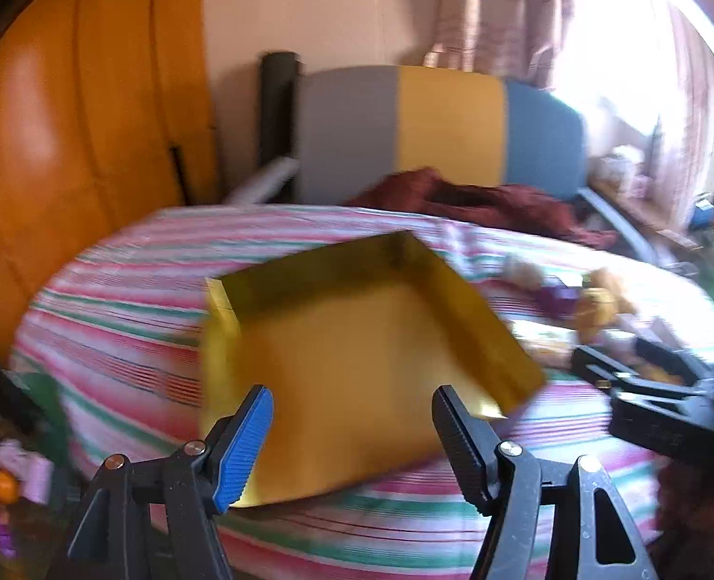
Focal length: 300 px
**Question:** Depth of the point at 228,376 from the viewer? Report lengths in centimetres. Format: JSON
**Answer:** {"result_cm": 27.9}

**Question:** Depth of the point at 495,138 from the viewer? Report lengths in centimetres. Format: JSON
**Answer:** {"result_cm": 85.7}

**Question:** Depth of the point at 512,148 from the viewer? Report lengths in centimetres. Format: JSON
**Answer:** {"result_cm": 86.0}

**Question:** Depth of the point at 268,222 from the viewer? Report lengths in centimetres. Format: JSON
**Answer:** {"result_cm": 56.4}

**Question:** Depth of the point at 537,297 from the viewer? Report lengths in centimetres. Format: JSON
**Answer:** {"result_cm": 35.1}

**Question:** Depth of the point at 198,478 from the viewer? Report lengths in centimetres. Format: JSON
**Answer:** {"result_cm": 6.0}

